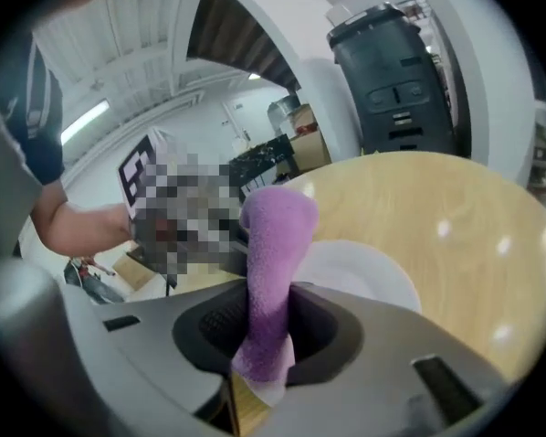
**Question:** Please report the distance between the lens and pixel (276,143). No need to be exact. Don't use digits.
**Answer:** seventy-five centimetres

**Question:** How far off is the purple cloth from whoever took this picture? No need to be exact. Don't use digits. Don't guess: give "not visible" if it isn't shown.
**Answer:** nine centimetres

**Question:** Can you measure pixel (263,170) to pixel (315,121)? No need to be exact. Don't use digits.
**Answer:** ninety-two centimetres

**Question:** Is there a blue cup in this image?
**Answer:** no

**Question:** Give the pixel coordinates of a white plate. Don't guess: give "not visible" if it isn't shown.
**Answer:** (365,267)

